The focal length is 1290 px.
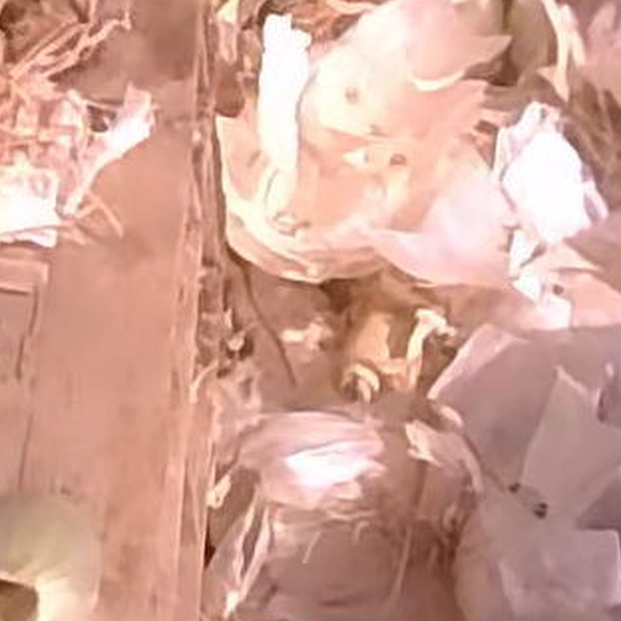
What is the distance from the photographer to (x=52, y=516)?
0.532 feet

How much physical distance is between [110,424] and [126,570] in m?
0.022

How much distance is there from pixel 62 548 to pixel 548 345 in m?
0.247

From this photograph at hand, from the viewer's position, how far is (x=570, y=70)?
457 millimetres

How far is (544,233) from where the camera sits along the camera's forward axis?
0.415m

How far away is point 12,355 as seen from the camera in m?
0.177

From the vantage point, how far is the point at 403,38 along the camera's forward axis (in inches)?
16.66

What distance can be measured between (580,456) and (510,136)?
0.132 meters

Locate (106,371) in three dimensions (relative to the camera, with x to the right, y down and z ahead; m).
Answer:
(-0.028, 0.008, 0.176)

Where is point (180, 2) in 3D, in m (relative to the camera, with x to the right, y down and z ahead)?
(-0.021, -0.050, 0.212)

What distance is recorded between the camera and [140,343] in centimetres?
17.9

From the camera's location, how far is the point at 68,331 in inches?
7.07

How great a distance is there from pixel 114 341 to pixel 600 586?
0.169 meters

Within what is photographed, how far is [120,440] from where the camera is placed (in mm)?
171

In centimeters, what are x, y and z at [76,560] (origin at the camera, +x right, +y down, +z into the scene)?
(-2.9, 3.1, 15.6)

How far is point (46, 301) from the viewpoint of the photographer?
0.597ft
